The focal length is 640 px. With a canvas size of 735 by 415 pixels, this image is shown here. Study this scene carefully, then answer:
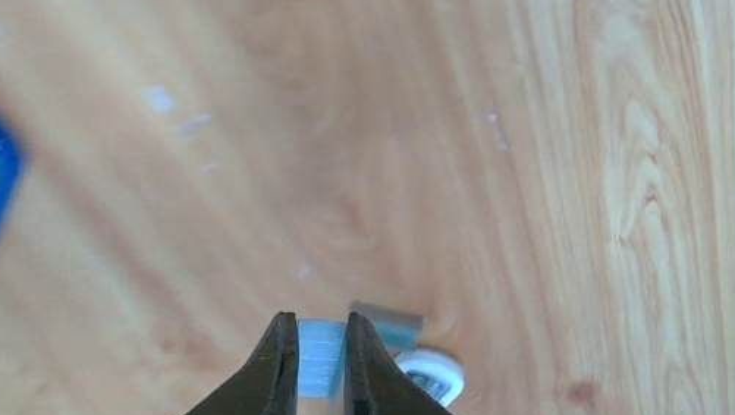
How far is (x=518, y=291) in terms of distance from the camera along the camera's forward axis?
22.8 centimetres

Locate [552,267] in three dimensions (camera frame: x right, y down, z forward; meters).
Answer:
(0.063, 0.021, 0.219)

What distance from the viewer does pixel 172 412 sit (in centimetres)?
30.8

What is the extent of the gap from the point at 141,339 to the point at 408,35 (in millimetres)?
181

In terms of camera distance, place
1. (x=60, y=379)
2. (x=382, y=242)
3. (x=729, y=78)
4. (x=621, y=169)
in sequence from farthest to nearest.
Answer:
1. (x=60, y=379)
2. (x=382, y=242)
3. (x=621, y=169)
4. (x=729, y=78)

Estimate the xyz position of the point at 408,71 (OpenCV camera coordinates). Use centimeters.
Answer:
(1.1, -3.7, 18.0)

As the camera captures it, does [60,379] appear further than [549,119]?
Yes

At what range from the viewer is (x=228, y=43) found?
18.0 cm

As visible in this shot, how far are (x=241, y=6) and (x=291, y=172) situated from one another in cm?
5.5

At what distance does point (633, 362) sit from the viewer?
0.24 meters

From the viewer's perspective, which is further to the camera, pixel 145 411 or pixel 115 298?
pixel 145 411

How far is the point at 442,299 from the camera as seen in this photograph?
23.5 cm

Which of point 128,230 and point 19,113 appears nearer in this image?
point 19,113

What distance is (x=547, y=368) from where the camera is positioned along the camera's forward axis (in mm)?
252

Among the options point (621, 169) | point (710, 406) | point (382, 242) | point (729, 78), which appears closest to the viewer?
point (729, 78)

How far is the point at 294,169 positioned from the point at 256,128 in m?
0.02

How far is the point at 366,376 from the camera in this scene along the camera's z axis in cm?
10.2

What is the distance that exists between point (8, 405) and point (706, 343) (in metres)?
0.34

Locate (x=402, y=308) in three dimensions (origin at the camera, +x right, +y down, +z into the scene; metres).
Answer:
(0.013, 0.039, 0.241)

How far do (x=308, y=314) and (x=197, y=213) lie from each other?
0.202ft

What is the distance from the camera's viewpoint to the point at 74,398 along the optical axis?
310 millimetres

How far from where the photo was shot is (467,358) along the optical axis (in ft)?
0.84
